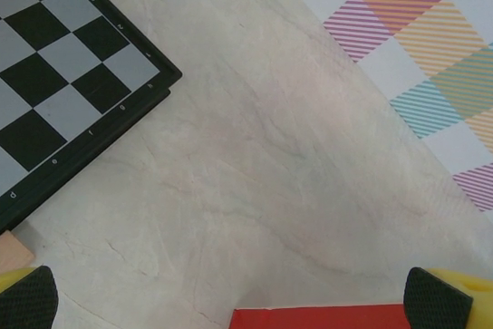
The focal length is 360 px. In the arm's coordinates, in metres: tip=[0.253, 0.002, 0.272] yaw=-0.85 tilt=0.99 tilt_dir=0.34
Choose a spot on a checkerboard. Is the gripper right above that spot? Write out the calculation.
Checkerboard: pixel (50, 74)
Where the gripper would land: (77, 309)
Gap right in the picture ≈ -0.060 m
Gap up in the picture ≈ 0.187 m
Picture right, in the arm's axes = (cos(yaw), sin(yaw)) = (cos(-0.85), sin(-0.85)) = (0.660, -0.751)
Picture up, in the arm's axes = (-sin(yaw), cos(yaw)) = (0.751, 0.660)
Move = gap right · picture right + gap up · picture up = -0.060 · (0.660, -0.751) + 0.187 · (0.751, 0.660) = (0.101, 0.168) m
New position = tip + move = (0.253, 0.002) + (0.101, 0.168) = (0.354, 0.170) m
Distance to move = √(0.101² + 0.168²) = 0.196 m
Lined up (within 0.02 m)? 0.196 ≥ 0.02, so no
